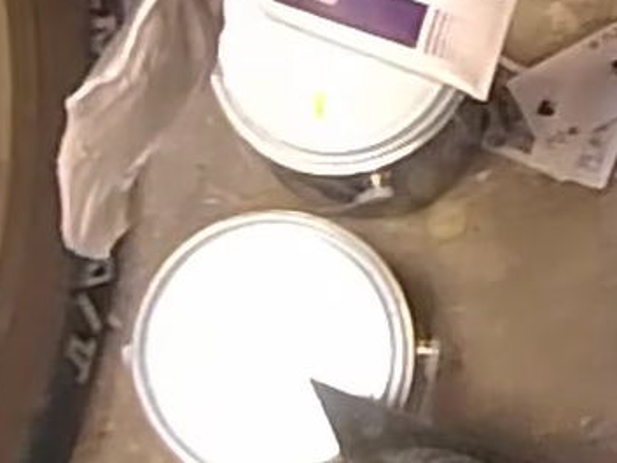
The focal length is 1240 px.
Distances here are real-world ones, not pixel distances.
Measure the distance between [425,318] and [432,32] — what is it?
0.693 feet

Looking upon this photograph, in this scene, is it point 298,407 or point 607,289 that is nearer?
point 298,407

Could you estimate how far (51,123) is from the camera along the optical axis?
2.399 feet

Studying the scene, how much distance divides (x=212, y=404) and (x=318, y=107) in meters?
0.164

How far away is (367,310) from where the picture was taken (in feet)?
2.135

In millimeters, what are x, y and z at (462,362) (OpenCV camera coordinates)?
(97, 83, 779)

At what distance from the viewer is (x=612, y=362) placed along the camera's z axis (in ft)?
2.508

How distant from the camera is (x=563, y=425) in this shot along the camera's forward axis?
2.500 ft

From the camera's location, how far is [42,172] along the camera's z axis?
0.726 m

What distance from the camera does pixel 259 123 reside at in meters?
0.665

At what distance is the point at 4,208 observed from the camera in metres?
0.699

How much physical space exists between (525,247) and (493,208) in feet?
0.105

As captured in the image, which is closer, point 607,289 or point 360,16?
point 360,16

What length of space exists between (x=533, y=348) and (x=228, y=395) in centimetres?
22.3

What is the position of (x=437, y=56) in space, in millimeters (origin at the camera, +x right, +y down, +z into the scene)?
(68, -91, 649)

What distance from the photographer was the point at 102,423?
2.640ft

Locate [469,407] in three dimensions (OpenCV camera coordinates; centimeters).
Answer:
(10.1, 11.1, 77.3)

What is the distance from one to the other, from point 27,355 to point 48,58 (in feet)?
0.555

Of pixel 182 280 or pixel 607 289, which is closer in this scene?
pixel 182 280

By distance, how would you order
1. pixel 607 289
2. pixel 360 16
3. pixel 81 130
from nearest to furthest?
pixel 81 130, pixel 360 16, pixel 607 289

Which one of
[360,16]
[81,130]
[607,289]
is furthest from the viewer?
[607,289]

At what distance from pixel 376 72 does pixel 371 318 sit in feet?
0.423

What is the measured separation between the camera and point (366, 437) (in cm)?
56.4
